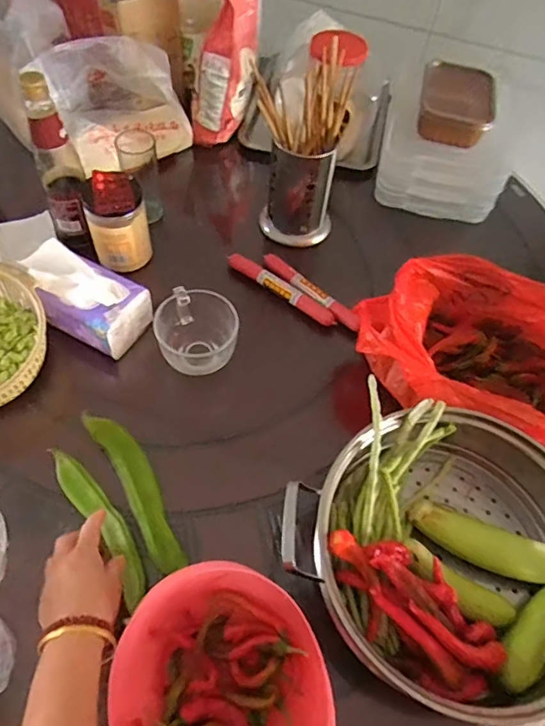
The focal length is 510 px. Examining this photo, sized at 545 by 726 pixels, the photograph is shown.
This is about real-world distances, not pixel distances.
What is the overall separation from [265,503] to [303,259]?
1.465 ft

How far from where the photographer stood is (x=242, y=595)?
1.646ft

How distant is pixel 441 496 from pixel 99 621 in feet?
1.332

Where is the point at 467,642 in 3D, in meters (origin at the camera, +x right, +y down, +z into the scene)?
(0.194, 0.278, 0.507)

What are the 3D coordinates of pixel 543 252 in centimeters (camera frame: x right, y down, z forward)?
(47.7, -19.4, 90.1)

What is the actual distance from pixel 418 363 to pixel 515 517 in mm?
225

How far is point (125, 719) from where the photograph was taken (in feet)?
1.491

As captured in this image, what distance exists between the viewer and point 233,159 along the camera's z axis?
100.2 cm

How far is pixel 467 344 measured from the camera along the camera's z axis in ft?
2.246

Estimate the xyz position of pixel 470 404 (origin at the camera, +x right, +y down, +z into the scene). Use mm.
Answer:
(228, 48, 589)

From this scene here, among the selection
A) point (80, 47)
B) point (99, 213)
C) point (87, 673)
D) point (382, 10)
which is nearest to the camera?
point (87, 673)

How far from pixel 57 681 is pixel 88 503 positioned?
0.763 feet

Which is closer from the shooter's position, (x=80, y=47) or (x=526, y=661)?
(x=526, y=661)

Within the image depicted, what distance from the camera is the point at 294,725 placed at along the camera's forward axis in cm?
45.2

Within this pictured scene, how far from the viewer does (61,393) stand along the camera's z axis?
0.693 metres

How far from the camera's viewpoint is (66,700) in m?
0.353

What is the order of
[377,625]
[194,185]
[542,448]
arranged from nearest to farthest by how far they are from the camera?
1. [377,625]
2. [542,448]
3. [194,185]

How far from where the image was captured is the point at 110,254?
0.751 meters

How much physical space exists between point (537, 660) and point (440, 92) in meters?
0.905

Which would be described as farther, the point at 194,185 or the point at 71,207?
the point at 194,185

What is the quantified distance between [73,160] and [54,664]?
62.4 centimetres

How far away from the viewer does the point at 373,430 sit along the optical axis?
567 millimetres

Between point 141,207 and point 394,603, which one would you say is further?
point 141,207
